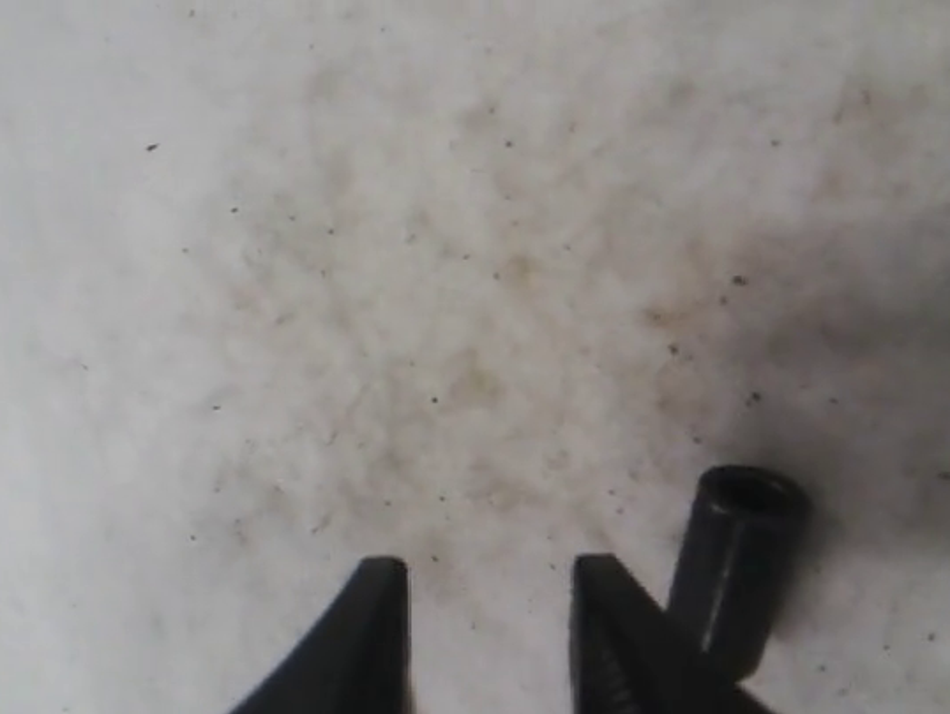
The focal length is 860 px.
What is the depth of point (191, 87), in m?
0.212
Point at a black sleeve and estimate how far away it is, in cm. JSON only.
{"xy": [737, 559], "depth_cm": 14.2}
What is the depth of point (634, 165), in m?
0.147
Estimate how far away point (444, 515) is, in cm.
20.1
